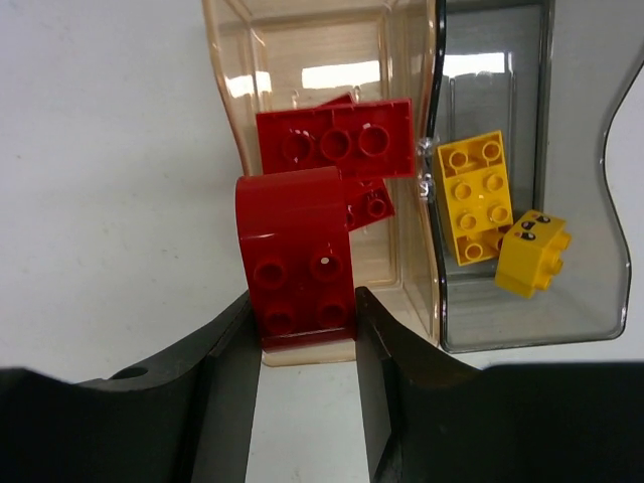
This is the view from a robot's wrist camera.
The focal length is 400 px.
- The gripper tips — how far from the yellow lego at (533, 246)?
- 11 cm
- distance from fingertips to the red lego at (292, 213)?
- 5 cm
